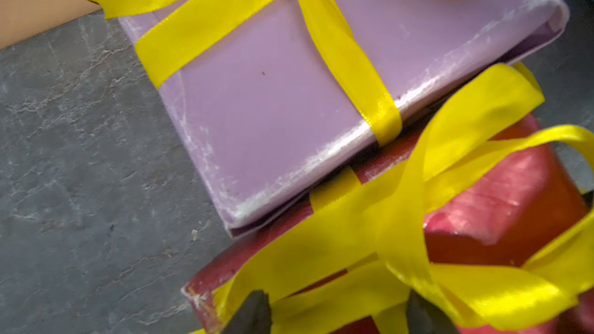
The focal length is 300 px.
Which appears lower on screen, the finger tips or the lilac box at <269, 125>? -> The finger tips.
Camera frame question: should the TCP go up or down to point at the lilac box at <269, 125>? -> up
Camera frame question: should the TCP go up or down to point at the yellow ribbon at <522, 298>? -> up
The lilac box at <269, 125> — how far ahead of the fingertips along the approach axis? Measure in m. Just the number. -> 0.033
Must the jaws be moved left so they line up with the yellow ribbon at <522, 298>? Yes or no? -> No.
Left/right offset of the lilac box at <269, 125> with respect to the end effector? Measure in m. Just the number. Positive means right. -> -0.021
